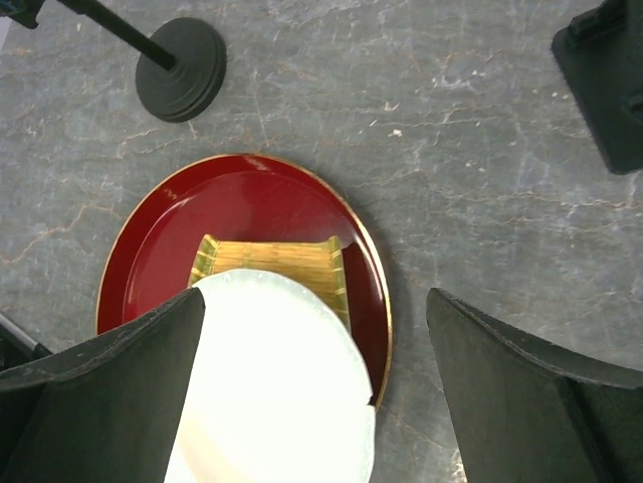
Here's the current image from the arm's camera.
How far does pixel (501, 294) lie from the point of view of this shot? Roughly 28.6 centimetres from the viewpoint.
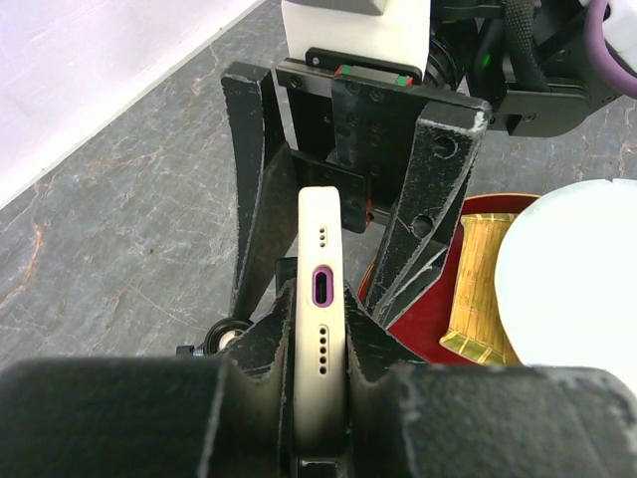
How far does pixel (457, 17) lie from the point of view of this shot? Roughly 17.9 centimetres from the viewpoint.
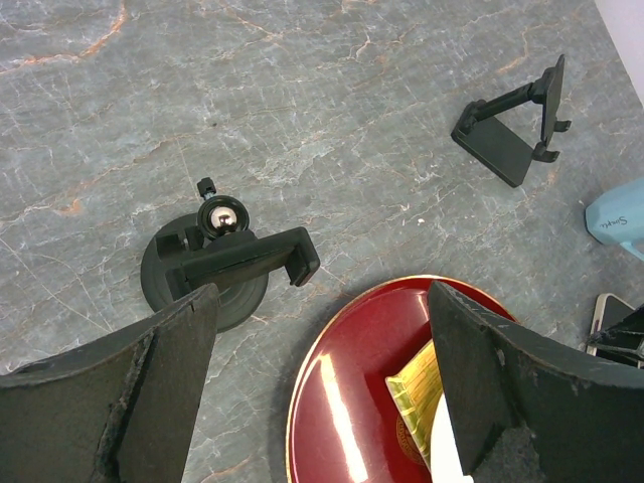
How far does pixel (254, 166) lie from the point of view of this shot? Roughly 40.7 centimetres from the viewpoint.
